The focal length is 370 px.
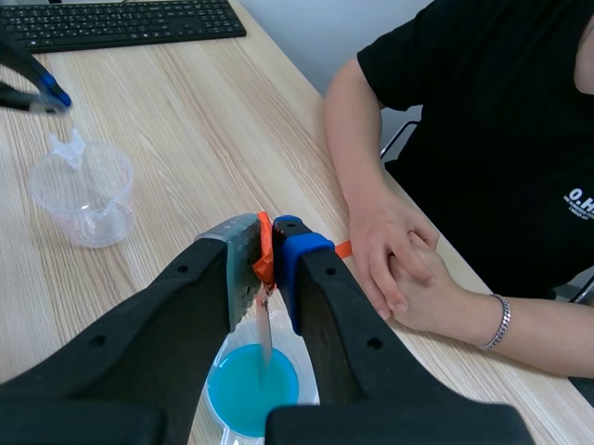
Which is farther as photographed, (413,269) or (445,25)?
(445,25)

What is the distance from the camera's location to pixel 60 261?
1.284 feet

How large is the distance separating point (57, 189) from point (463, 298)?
45.8cm

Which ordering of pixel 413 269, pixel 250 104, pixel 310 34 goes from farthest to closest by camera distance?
1. pixel 310 34
2. pixel 250 104
3. pixel 413 269

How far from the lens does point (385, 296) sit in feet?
1.33

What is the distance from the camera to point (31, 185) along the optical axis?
1.118 feet

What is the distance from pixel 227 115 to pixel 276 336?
1.177ft

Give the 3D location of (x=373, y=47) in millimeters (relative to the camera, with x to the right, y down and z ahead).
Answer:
(112, -274, 572)

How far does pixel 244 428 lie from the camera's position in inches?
12.45

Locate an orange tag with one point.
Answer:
(264, 260)

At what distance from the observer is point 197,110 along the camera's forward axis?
1.867 ft

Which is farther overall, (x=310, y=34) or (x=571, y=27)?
(x=310, y=34)

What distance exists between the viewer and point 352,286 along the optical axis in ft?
0.27

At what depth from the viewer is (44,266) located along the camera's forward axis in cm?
38.5

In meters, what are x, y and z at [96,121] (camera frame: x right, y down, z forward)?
(-0.296, -0.142, 0.515)

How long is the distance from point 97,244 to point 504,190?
51.9 centimetres

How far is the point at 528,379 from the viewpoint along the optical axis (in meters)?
0.42

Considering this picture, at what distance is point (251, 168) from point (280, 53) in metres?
0.31
